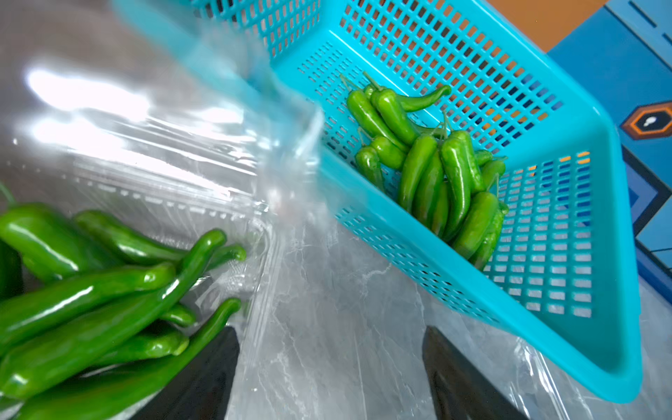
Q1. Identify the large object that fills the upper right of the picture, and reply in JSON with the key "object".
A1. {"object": "turquoise plastic basket"}

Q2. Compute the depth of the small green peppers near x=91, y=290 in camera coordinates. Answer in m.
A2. Close to 0.115 metres.

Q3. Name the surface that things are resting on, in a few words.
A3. A gray, marble-patterned surface

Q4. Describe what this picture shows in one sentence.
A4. Green peppers sit in a turquoise plastic basket and in clear plastic at the left, with two dark gripper fingers visible at the bottom edge.

